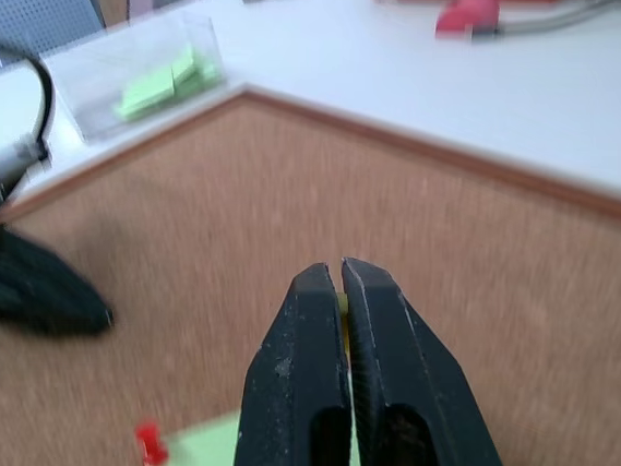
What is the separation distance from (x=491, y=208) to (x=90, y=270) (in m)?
0.19

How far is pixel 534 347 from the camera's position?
14.0cm

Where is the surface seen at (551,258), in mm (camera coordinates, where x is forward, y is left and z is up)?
(167, -93, -10)

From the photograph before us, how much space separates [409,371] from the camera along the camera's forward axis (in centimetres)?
6.4

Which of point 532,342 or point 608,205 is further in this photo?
point 608,205

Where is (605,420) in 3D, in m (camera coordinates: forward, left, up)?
(0.122, -0.082, -0.052)

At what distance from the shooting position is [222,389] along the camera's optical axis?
14.5 centimetres

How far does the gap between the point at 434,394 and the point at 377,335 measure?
1.3cm

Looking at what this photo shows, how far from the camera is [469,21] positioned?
1.307ft

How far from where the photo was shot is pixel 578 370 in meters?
0.13

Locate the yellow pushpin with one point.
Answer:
(342, 302)

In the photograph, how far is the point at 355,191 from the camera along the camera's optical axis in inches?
8.64

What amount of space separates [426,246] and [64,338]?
15.5cm

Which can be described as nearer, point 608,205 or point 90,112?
point 608,205

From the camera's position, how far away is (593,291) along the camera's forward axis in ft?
0.50

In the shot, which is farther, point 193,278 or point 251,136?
point 251,136

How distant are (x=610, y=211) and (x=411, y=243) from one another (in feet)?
0.27

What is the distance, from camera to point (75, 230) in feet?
0.76
